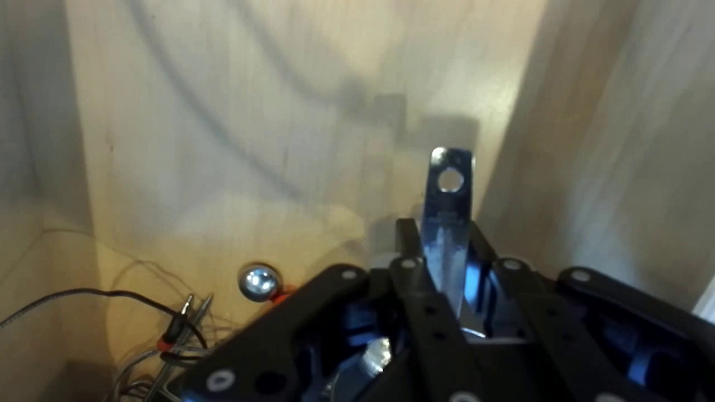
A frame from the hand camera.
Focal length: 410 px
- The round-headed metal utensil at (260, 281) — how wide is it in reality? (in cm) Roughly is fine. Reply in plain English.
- The round-headed metal utensil at (260, 281) is roughly 2 centimetres across.
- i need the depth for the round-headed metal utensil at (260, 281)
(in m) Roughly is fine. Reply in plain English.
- The round-headed metal utensil at (260, 281) is at a depth of 0.22 metres.
